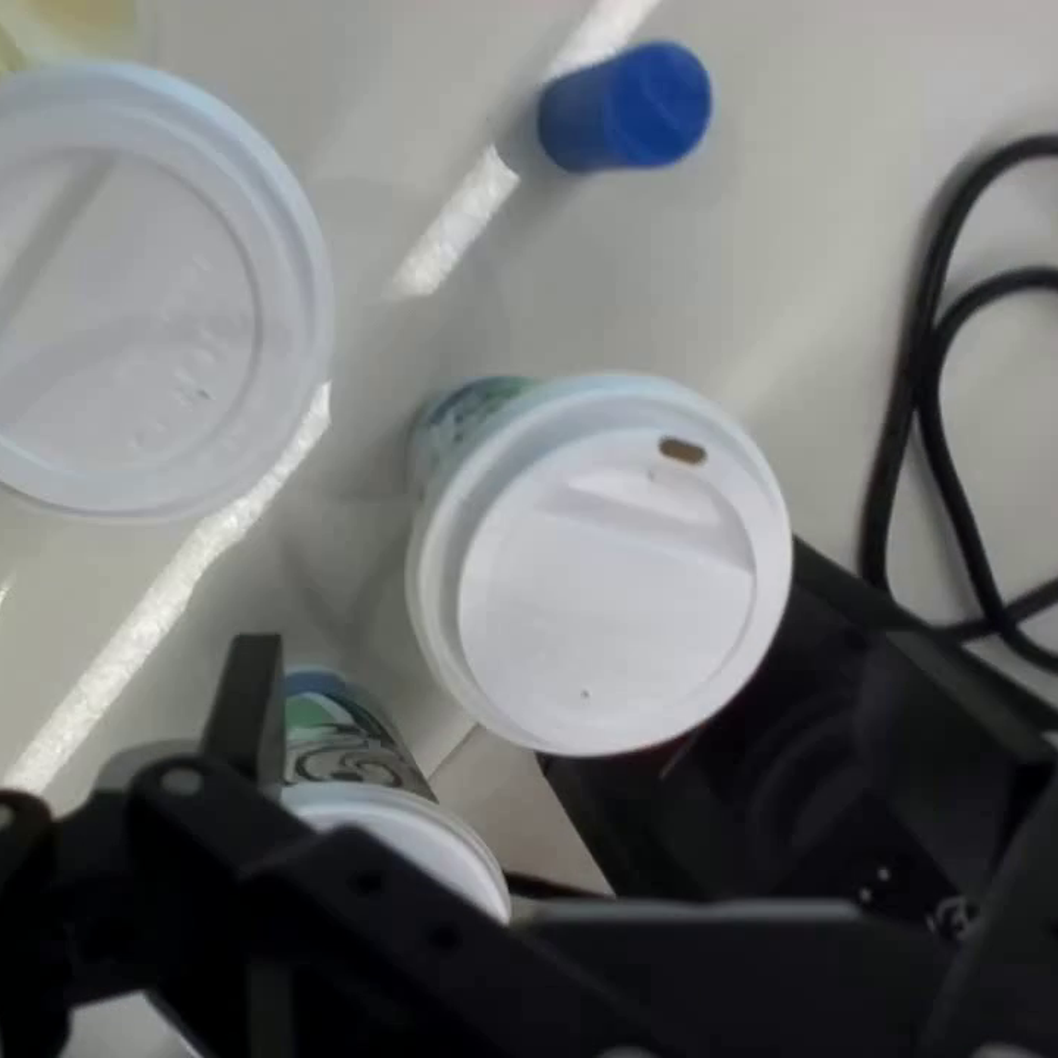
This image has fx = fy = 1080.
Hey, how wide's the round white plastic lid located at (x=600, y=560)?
8.3 cm.

